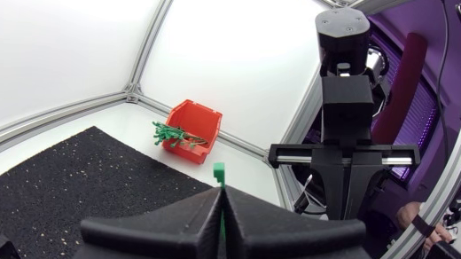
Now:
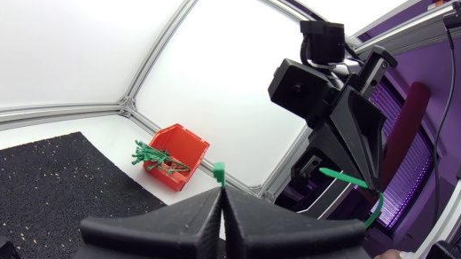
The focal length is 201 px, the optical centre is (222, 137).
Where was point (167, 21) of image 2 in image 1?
[157, 3]
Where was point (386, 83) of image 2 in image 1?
[382, 35]
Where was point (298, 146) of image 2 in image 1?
[307, 104]
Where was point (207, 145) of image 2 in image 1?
[219, 115]
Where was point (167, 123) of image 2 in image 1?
[177, 101]
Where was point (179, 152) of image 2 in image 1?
[193, 126]
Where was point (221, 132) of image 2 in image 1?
[230, 101]
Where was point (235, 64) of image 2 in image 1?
[233, 33]
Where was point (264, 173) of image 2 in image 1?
[278, 135]
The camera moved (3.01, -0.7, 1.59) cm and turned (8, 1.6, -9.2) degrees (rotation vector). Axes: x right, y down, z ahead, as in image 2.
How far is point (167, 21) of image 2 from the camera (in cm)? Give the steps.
In image 1: (157, 3)
Lens distortion: too large to triangulate
Estimated depth ≈ 73.2 cm
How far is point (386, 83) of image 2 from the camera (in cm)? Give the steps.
In image 1: (382, 35)
Lens distortion: too large to triangulate
Estimated depth ≈ 209.4 cm
